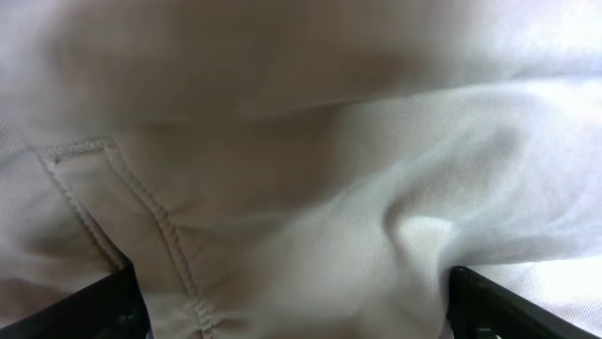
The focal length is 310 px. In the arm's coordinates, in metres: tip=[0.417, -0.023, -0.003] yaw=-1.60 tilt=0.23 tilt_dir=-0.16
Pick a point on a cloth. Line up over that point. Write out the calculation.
Cloth: at (314, 150)
Going straight down, the gripper lands at: (298, 278)
Gap right in the image ≈ 0.004 m
Gap up in the image ≈ 0.041 m
Image right, in the arm's axes = (cos(yaw), sin(yaw)) = (cos(-1.60), sin(-1.60)) = (-0.029, -1.000)
Image up, in the arm's axes = (-sin(yaw), cos(yaw)) = (1.000, -0.029)
Move = gap right × image right + gap up × image up = 0.004 × (-0.029, -1.000) + 0.041 × (1.000, -0.029) = (0.041, -0.005) m
Target = tip + move = (0.417, -0.023) + (0.041, -0.005) = (0.458, -0.028) m
Distance to move = √(0.041² + (-0.005)²) = 0.041 m
Lined up to begin with (within 0.02 m)? 0.041 ≥ 0.02, so no
